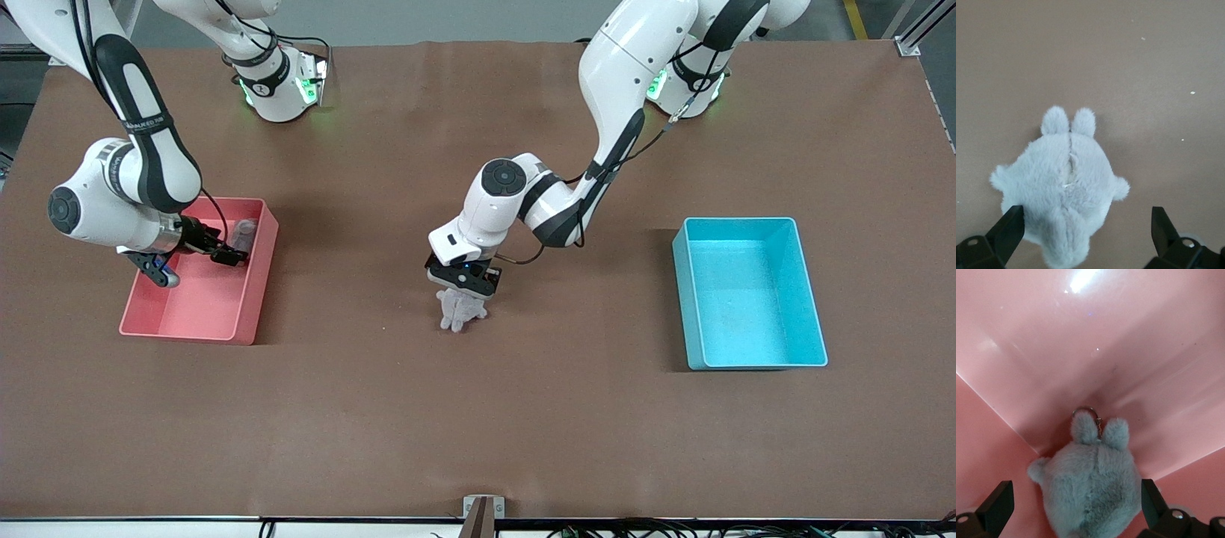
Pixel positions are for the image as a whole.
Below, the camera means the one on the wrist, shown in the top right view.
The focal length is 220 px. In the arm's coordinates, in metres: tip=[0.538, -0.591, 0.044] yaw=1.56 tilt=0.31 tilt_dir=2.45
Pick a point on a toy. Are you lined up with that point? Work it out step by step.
Toy: pixel (1063, 185)
Spot straight below the gripper: (1087, 218)
Error right in the image ≈ -0.018 m
Error up in the image ≈ 0.027 m
Image right, in the arm's axes = (cos(yaw), sin(yaw)) = (cos(1.56), sin(1.56)) = (0.011, 1.000)
Image up, in the arm's axes = (-sin(yaw), cos(yaw)) = (-1.000, 0.011)
Move = error right × image right + error up × image up = -0.018 × (0.011, 1.000) + 0.027 × (-1.000, 0.011) = (-0.027, -0.018) m
Goal = tip + move = (0.538, -0.591) + (-0.027, -0.018) = (0.511, -0.609) m
Distance to move = √((-0.027)² + (-0.018)²) = 0.032 m
Lined up (within 0.02 m)? 0.032 ≥ 0.02, so no
